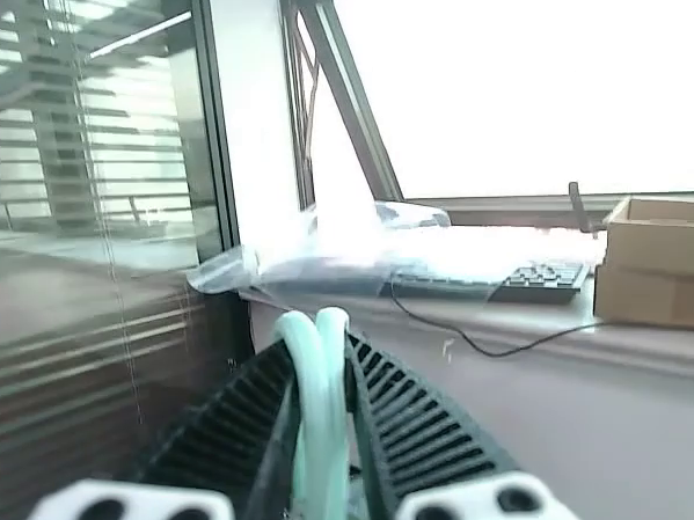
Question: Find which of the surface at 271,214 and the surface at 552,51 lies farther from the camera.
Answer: surface at 271,214

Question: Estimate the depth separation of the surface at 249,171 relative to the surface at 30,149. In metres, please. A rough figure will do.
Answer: 0.20

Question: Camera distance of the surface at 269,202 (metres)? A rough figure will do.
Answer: 0.84

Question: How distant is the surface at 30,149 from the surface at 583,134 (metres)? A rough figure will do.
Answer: 0.72

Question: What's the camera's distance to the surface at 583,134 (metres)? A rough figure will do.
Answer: 0.75

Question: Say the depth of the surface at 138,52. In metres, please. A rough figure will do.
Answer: 0.69

